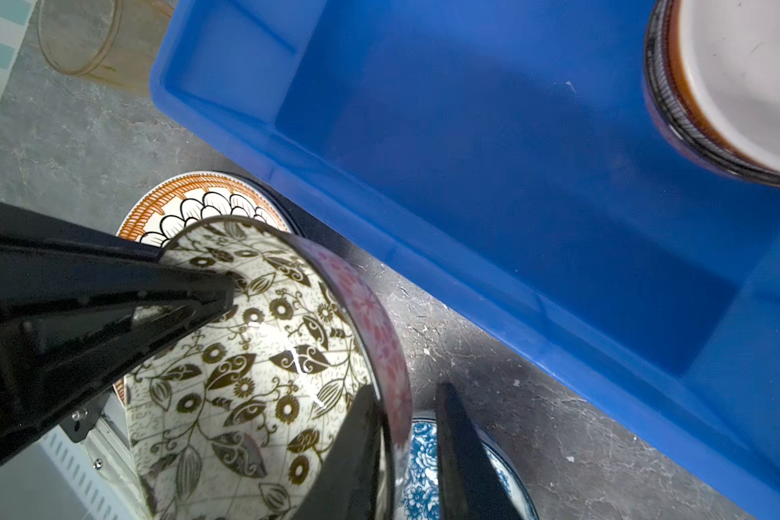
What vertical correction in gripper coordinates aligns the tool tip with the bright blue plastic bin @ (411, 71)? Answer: up 6.4 centimeters
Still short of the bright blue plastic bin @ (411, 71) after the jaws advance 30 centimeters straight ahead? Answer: no
